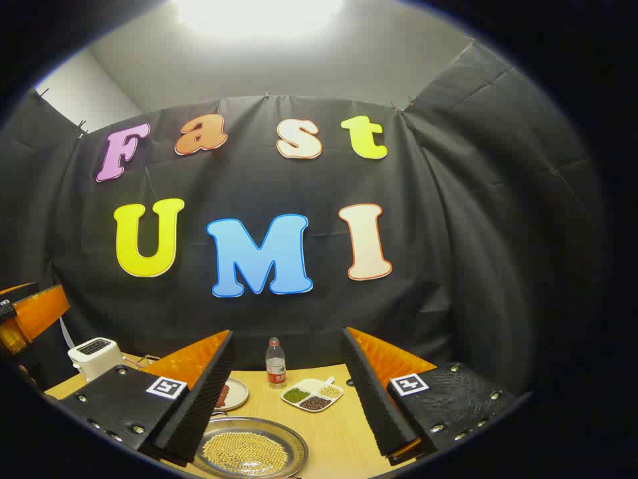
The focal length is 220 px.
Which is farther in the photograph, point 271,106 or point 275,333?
point 271,106

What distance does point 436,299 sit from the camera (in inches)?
29.13

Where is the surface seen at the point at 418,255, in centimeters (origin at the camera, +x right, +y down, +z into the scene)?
(39.4, 6.5, 78.9)

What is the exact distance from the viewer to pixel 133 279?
0.544m

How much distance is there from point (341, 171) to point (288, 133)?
0.914 feet

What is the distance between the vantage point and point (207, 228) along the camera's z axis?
64.5 centimetres

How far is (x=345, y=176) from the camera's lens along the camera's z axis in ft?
2.574

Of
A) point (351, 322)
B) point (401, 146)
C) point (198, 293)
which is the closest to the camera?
point (198, 293)

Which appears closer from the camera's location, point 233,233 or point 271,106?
point 233,233

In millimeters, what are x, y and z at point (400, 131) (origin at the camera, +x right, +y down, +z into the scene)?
(420, -587, 877)

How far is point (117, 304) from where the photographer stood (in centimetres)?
50.3

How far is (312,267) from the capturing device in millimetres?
710

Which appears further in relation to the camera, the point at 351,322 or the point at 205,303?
the point at 351,322

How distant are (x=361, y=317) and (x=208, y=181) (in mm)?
769

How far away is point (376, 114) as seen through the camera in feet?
2.899

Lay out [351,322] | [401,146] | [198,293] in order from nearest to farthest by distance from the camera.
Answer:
[198,293] → [351,322] → [401,146]

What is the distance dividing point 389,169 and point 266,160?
494mm

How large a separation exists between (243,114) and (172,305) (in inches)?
35.73

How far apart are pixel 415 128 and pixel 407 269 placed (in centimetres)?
75.6

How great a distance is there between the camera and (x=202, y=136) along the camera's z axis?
688 millimetres

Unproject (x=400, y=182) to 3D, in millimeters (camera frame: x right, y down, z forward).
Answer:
(344, -263, 827)

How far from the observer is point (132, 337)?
507 millimetres

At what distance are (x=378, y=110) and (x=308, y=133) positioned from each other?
447 millimetres
